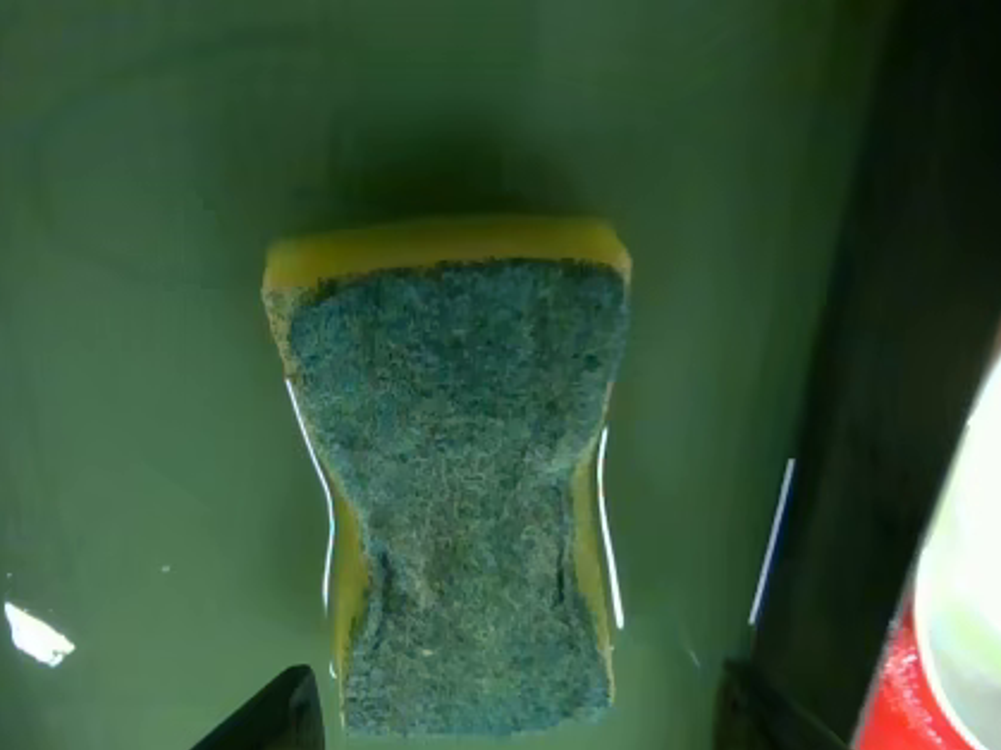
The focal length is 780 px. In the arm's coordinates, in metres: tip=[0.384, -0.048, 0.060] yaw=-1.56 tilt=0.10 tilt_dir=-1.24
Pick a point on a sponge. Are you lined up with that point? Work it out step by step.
Sponge: pixel (450, 321)
Spot straight below the gripper: (496, 533)
Offset right in the image ≈ -0.007 m
Offset up in the image ≈ 0.038 m
Image right, in the arm's axes = (cos(yaw), sin(yaw)) = (cos(-1.56), sin(-1.56)) = (0.011, -1.000)
Image up, in the arm's axes = (-sin(yaw), cos(yaw)) = (1.000, 0.011)
Move = offset right · image right + offset up · image up = -0.007 · (0.011, -1.000) + 0.038 · (1.000, 0.011) = (0.038, 0.007) m
New position = tip + move = (0.384, -0.048) + (0.038, 0.007) = (0.422, -0.041) m
Distance to move = √(0.038² + 0.007²) = 0.039 m
Lined up (within 0.02 m)? 0.039 ≥ 0.02, so no
